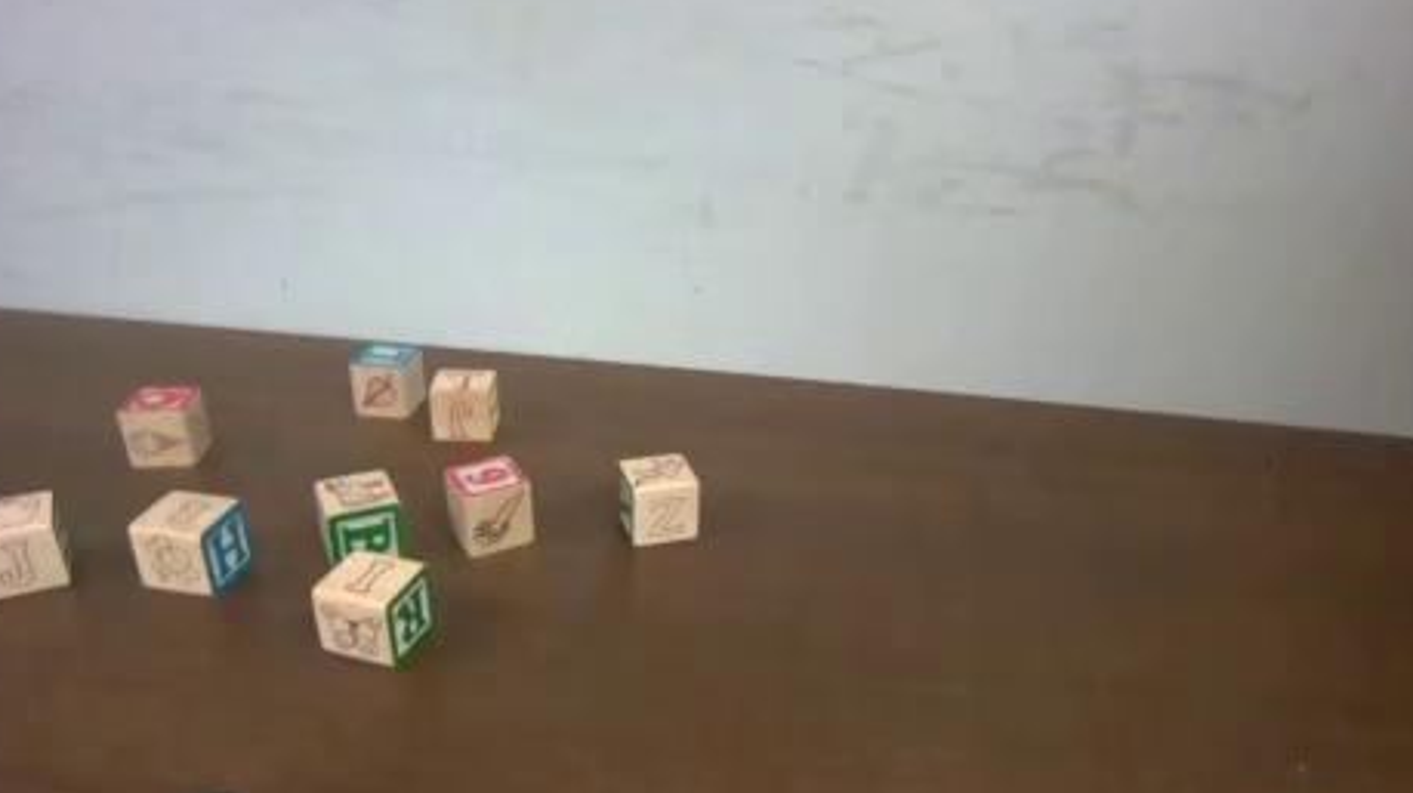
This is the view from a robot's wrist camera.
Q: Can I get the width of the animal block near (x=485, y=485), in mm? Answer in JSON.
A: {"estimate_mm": 34}
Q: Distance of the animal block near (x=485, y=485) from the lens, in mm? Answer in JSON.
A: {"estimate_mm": 432}
